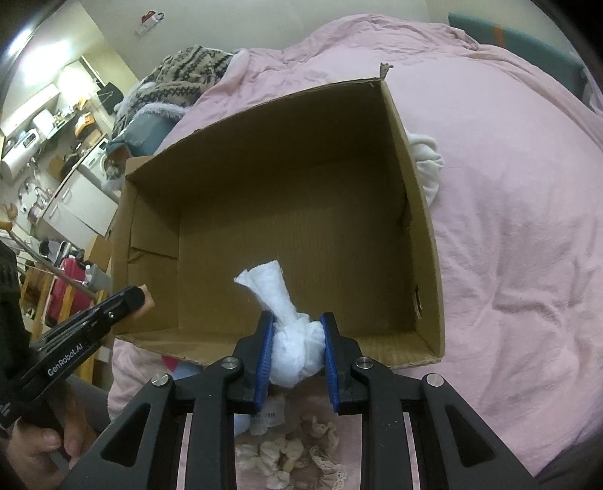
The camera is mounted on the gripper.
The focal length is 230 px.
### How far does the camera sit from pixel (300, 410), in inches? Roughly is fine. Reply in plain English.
The depth of pixel (300, 410) is 7 inches.

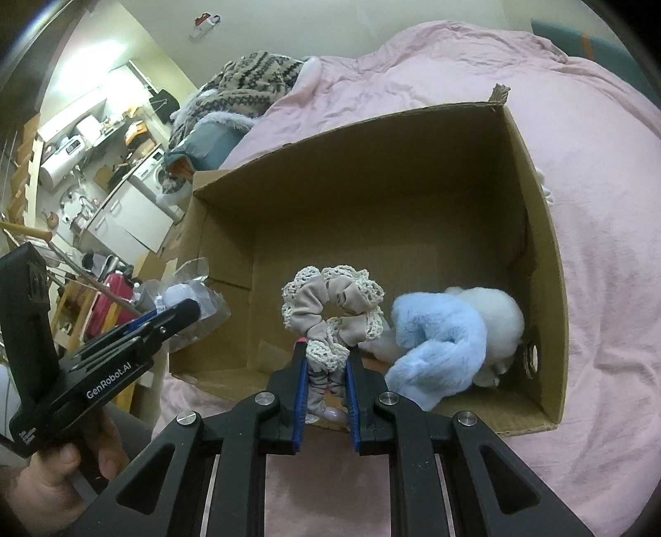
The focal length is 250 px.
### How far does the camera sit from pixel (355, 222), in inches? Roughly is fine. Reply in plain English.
The depth of pixel (355, 222) is 10 inches.

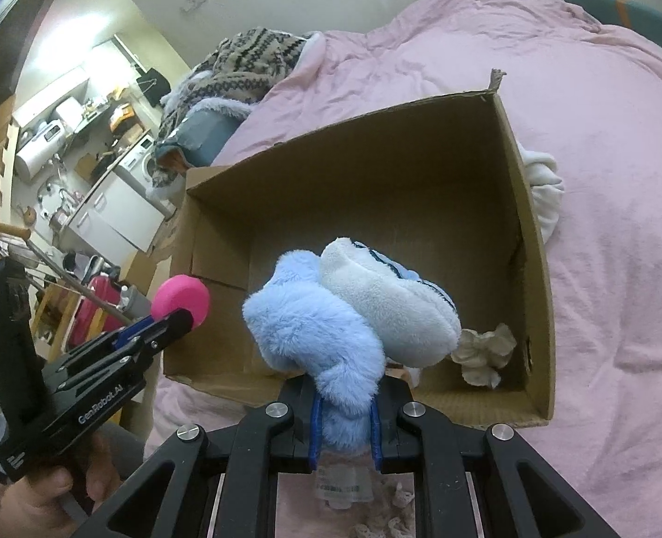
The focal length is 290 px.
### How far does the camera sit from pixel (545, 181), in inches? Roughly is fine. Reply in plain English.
The depth of pixel (545, 181) is 8 inches.

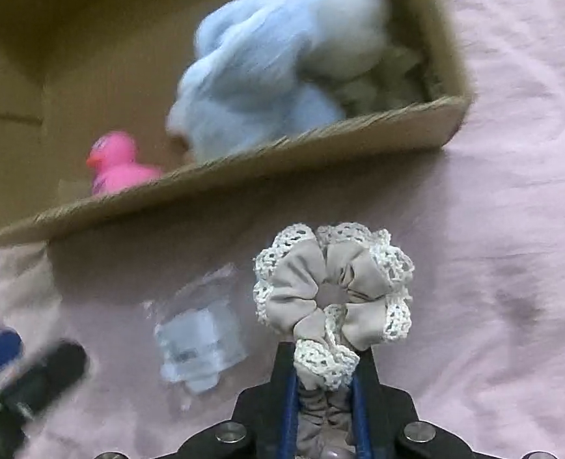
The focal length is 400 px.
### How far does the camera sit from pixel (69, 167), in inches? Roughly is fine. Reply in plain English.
The depth of pixel (69, 167) is 10 inches.

